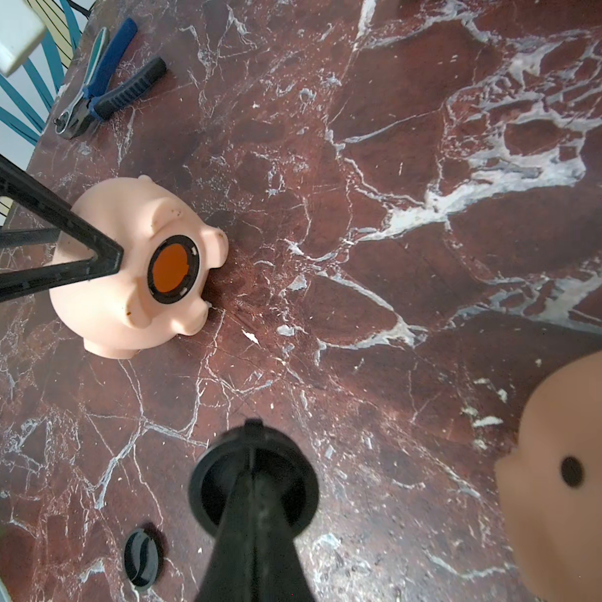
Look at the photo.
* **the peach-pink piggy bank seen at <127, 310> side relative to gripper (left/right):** left
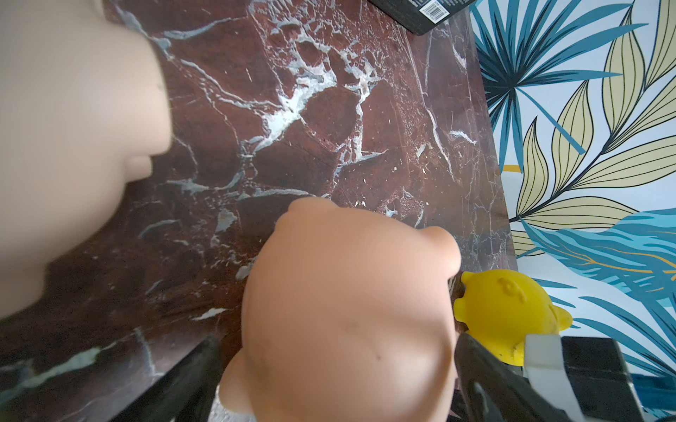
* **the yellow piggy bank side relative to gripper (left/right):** right
